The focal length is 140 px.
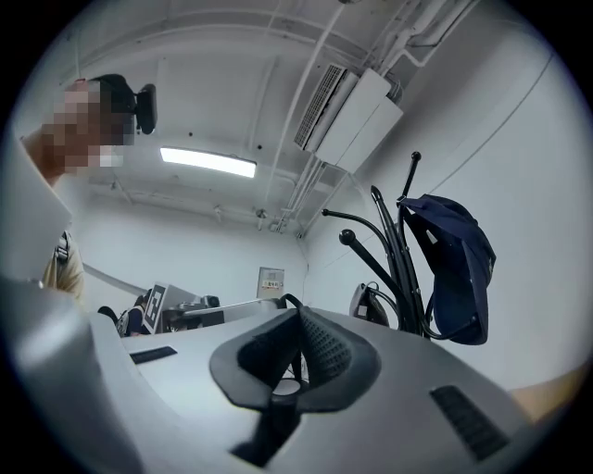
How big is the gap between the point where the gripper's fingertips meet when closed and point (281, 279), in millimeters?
2589

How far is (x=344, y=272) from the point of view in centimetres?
173.9

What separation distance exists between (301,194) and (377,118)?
1.458 meters

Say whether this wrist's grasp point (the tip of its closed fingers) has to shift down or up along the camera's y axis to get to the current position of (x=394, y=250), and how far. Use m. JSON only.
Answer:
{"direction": "up", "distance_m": 0.025}

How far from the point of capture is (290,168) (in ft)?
6.565

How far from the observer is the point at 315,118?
107.5 cm

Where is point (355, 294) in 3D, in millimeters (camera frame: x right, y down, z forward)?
(186, 185, 421)

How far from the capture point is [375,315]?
1.232ft

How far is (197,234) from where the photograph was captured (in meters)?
2.329

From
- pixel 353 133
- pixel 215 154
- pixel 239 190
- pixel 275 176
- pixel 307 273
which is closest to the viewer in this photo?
pixel 353 133

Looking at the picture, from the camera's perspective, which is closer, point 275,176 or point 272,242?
point 275,176

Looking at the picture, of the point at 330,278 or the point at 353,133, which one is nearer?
the point at 353,133

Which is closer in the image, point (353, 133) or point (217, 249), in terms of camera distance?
point (353, 133)

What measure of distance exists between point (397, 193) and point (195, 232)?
3.144 meters

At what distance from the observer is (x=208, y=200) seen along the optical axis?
231.3 centimetres

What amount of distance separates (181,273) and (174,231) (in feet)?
2.753

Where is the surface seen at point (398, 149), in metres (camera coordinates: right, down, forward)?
(1.027, -0.906, 1.106)

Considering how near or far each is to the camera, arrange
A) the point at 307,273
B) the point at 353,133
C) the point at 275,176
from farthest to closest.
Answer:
1. the point at 307,273
2. the point at 275,176
3. the point at 353,133

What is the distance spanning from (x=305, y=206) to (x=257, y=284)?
1646mm

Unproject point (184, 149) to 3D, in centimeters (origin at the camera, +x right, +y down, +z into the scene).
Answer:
(-129.8, -101.7, 118.4)

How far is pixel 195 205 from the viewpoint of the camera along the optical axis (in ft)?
7.530

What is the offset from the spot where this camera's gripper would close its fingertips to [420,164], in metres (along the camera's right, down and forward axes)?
(1.053, -0.688, 0.786)

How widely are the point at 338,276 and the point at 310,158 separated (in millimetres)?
1610

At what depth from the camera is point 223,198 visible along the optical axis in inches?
95.83

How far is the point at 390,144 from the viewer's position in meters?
1.209

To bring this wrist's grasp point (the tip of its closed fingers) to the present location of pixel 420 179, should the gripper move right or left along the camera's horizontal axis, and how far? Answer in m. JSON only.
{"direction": "right", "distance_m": 1.027}

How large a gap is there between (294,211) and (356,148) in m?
1.504
